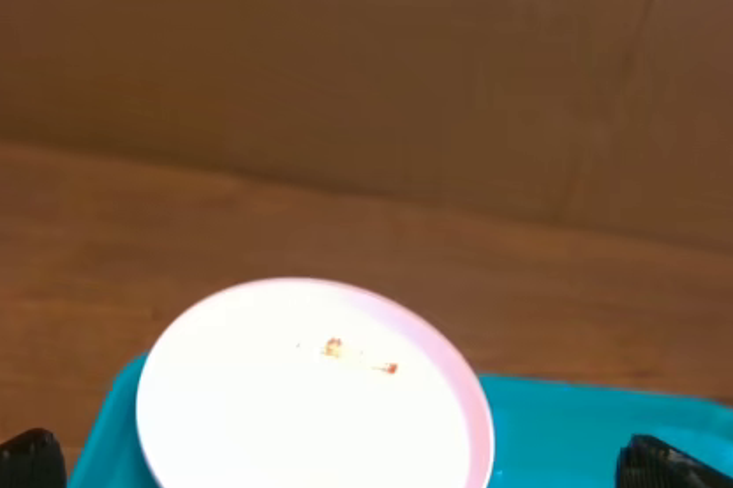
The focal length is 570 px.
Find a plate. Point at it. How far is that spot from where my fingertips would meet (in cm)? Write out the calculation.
Where the fingertips would meet: pixel (335, 461), depth ~ 9.5 cm
Plate: pixel (312, 413), depth ~ 31.8 cm
Ahead = object depth - fingertip depth = 31.8 - 9.5 = 22.3 cm
Right of the fingertips ~ -1.5 cm
Down from the fingertips ~ 5.2 cm
Total distance = sqrt(ahead**2 + right**2 + down**2) = sqrt(22.3**2 + (-1.5)**2 + 5.2**2) = 22.9 cm
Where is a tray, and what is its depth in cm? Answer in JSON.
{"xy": [568, 425], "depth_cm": 35.9}
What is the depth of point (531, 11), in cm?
52.6
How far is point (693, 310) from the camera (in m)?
0.525
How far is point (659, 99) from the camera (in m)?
0.577
